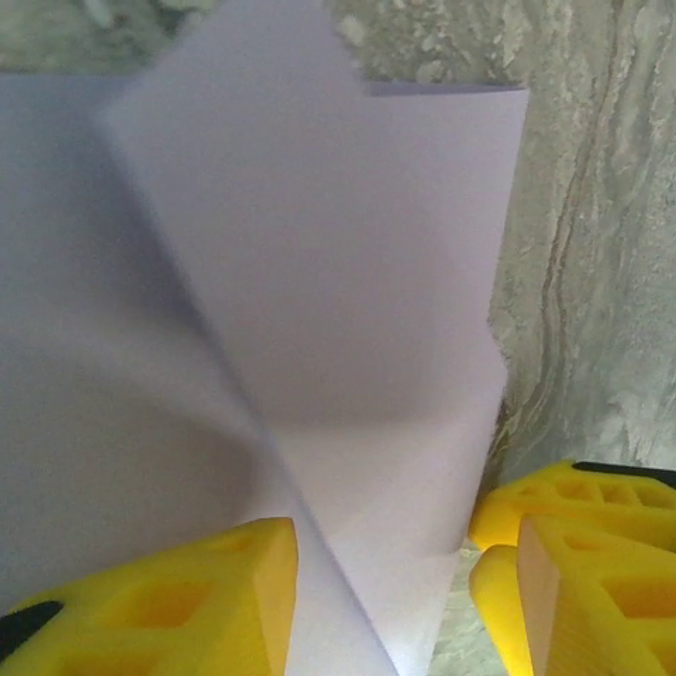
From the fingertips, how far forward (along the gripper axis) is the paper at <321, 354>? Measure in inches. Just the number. 0.6
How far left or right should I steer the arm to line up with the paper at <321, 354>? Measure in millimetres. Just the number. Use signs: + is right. -14
